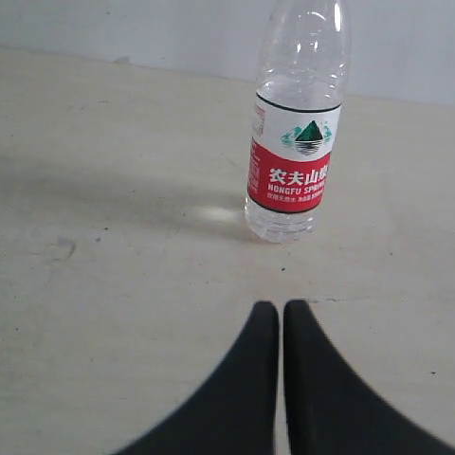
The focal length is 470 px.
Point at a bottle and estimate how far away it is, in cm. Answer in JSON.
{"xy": [301, 81], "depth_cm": 32.4}
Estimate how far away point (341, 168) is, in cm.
50.9
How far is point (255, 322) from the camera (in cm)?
10.0
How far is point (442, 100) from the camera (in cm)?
66.3
